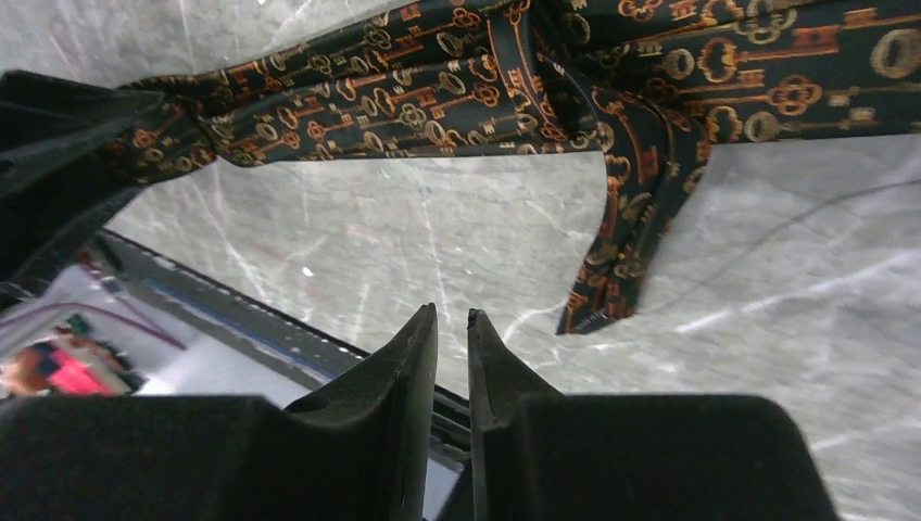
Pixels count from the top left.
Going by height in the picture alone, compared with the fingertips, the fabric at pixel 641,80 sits higher.
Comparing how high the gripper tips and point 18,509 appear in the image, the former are higher.
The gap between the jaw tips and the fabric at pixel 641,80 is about 92 mm.
